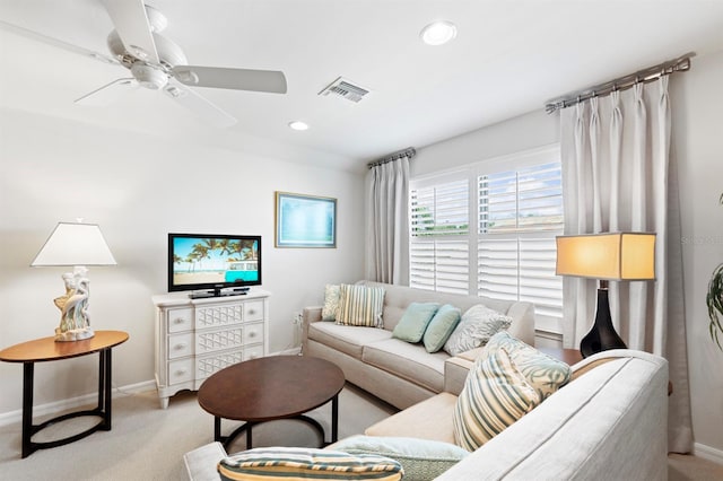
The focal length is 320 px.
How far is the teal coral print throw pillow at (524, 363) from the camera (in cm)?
117.8
